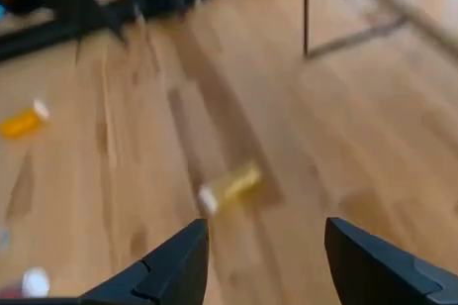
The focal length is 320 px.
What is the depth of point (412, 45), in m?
0.423
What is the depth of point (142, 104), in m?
0.435
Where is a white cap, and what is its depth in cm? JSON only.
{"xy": [36, 284], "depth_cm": 28.9}
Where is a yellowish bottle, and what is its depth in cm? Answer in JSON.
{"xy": [30, 120], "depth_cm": 43.6}
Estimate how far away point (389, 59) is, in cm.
41.4
